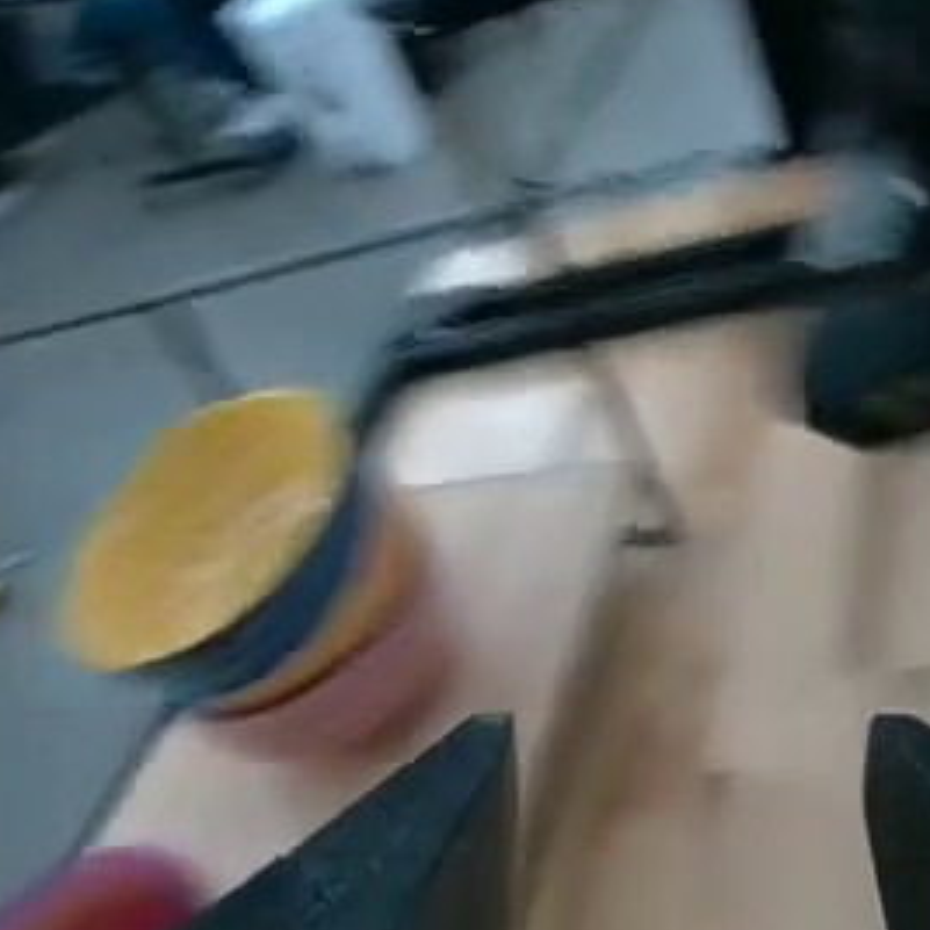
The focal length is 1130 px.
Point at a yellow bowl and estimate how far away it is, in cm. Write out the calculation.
Position in the image: (214, 517)
Edge pixels: (92, 664), (315, 396)
Size in pixels = sqrt((315 - 92)^2 + (664 - 396)^2) = 349 px
Real size ≈ 11.9 cm
Distance from the camera = focal length * real size / size in pixels = 1130 * 11.9 / 349 = 38.5 cm
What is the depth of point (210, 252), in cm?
367.9
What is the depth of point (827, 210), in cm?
65.5
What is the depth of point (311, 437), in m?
0.40
